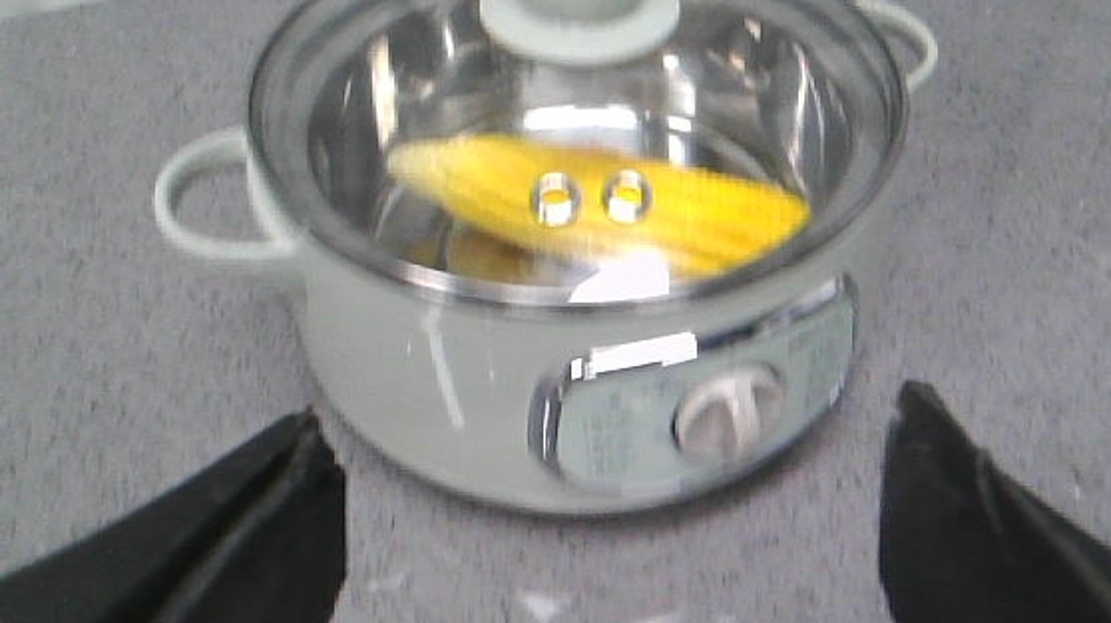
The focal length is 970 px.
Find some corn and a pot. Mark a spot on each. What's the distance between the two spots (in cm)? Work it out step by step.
Corn: at (594, 206), depth ≈ 37.8 cm
Pot: at (538, 381), depth ≈ 29.9 cm
Difference in the image plane ≈ 6.1 cm
Depth difference = 37.8 - 29.9 = 7.9 cm
Distance = √(difference in the image plane² + depth difference²) = √(6.1² + 7.9²) = 10.0 cm
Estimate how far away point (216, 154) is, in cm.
35.1
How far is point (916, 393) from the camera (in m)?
0.114
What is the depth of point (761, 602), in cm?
36.3
